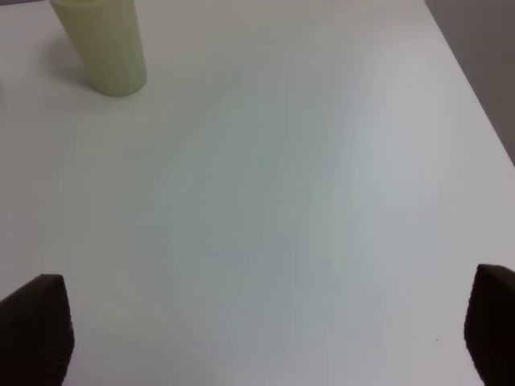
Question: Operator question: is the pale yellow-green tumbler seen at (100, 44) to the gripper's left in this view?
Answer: yes

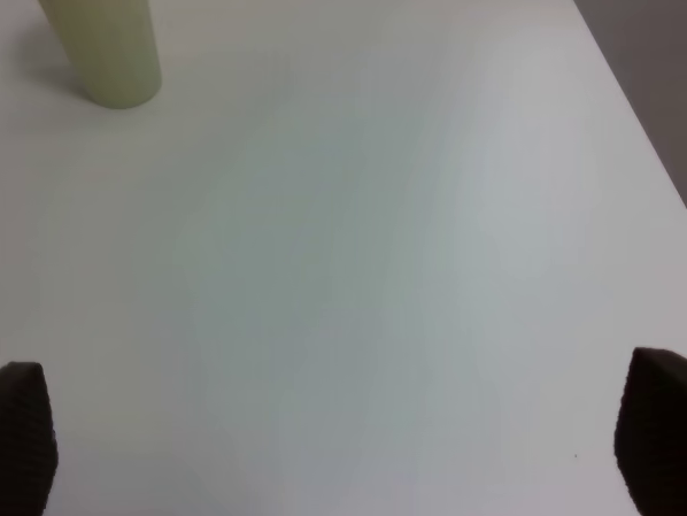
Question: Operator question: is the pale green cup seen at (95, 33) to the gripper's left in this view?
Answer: yes

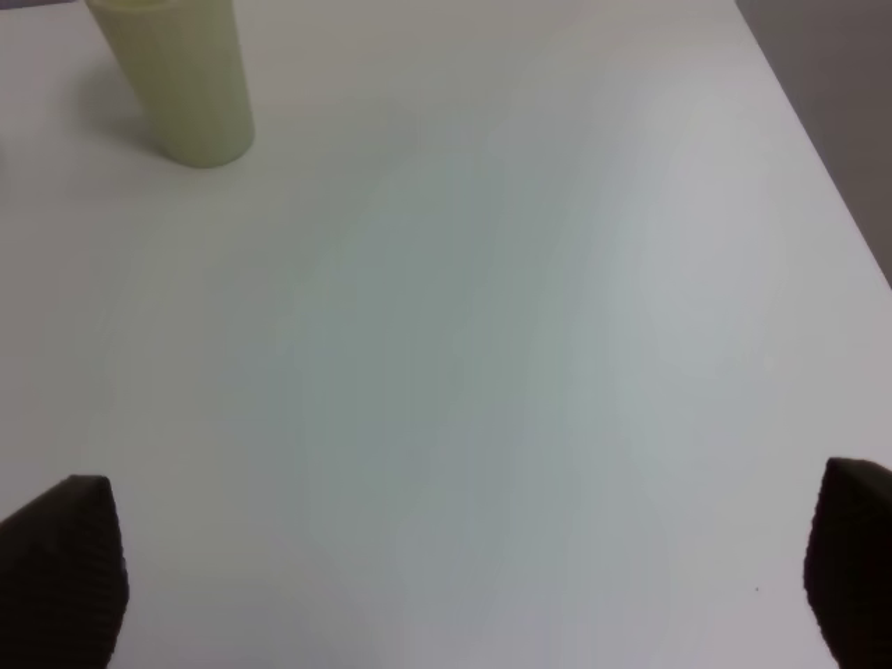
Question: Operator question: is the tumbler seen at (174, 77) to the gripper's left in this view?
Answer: yes

